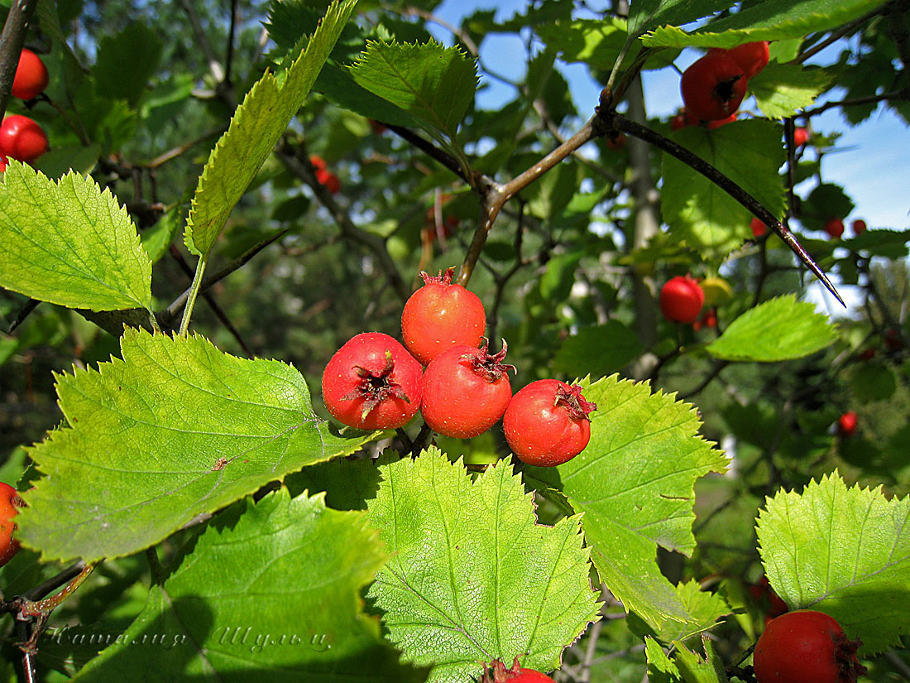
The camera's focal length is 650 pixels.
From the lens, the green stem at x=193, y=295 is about 9.0 cm away.
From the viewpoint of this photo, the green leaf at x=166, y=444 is 7.8 cm away.
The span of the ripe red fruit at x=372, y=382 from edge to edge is 1.3 cm.
